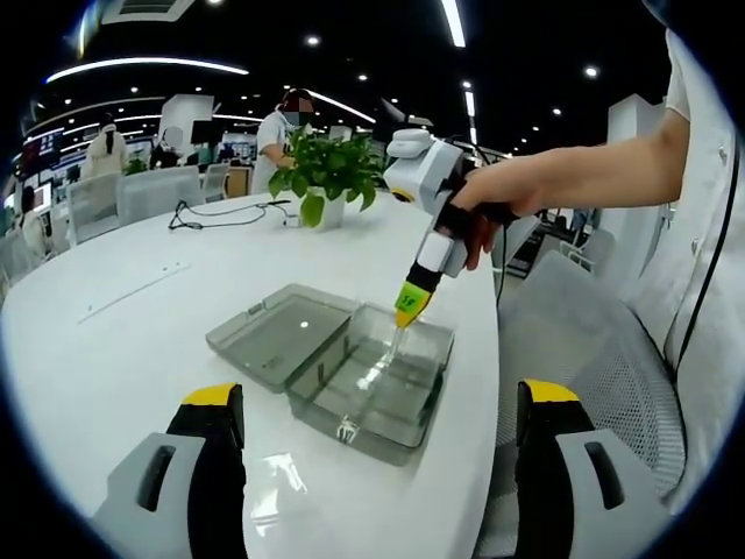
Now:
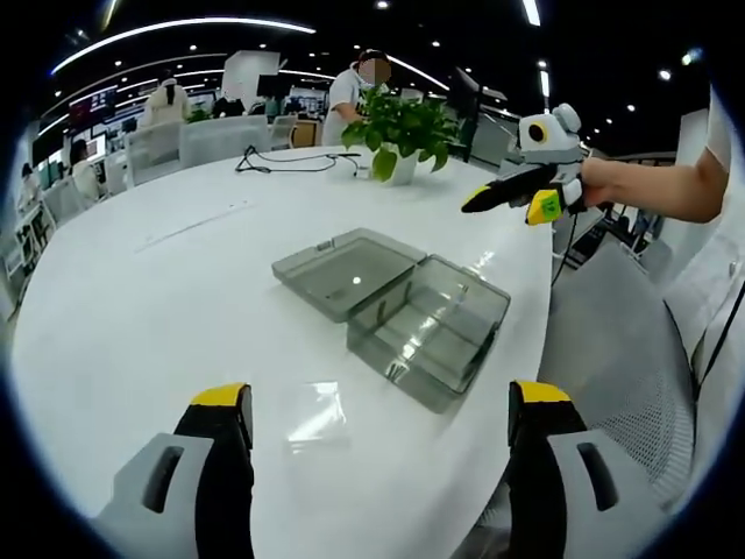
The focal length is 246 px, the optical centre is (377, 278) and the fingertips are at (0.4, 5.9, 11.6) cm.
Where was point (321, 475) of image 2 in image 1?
[295, 545]
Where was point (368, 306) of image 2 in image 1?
[306, 371]
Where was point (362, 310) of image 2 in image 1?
[300, 376]
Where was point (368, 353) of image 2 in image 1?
[314, 420]
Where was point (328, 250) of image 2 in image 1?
[260, 313]
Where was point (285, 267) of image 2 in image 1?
[219, 337]
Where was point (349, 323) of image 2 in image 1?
[288, 393]
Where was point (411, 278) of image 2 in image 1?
[347, 332]
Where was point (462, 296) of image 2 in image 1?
[403, 340]
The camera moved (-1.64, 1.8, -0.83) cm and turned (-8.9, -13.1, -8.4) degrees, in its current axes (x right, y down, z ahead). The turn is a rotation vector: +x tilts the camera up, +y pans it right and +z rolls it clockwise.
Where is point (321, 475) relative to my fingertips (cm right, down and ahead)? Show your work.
Match in image 1: (295, 545)
Lens distortion: too large to triangulate
Depth by eye ~ 13.1 cm
Right of the camera ~ -4.1 cm
Down from the camera ~ 14.2 cm
Offset = (right, down, depth) - fingertips = (-4.1, 14.2, 13.1) - (0.4, 5.9, 11.6) = (-4.5, 8.3, 1.5) cm
Is that point where the fingertips would close? no
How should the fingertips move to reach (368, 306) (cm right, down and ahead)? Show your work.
Match in image 1: (306, 371)
Lens distortion: too large to triangulate
Depth by eye ~ 23.2 cm
Right of the camera = (x - centre x) * depth / focal length = (368 - 377) * 23.2 / 246 = -0.8 cm
Down from the camera = (y - centre y) * depth / focal length = (306 - 278) * 23.2 / 246 = 2.6 cm
Offset = (right, down, depth) - fingertips = (-0.8, 2.6, 23.2) - (0.4, 5.9, 11.6) = (-1.2, -3.3, 11.6) cm
Is that point where the fingertips would close? no
